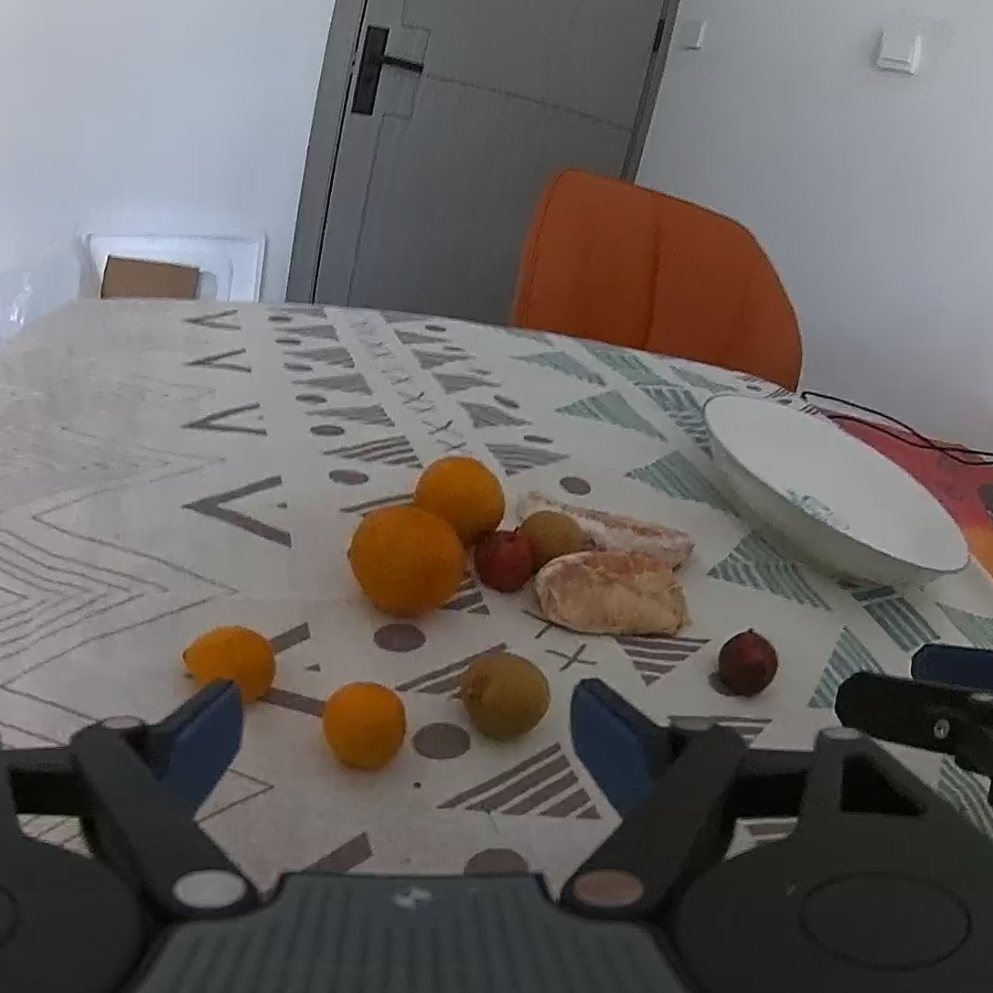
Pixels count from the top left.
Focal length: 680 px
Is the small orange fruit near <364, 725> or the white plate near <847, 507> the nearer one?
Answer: the small orange fruit
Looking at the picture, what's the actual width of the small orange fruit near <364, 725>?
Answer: ~2.3 centimetres
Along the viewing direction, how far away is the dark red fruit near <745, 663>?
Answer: ~23.8 centimetres
